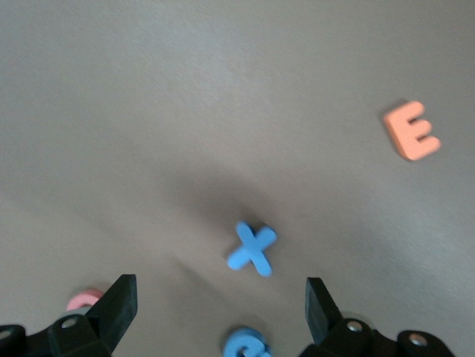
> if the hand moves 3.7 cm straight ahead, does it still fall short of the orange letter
no
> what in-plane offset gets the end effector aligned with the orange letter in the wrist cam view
right 11.2 cm, up 9.1 cm
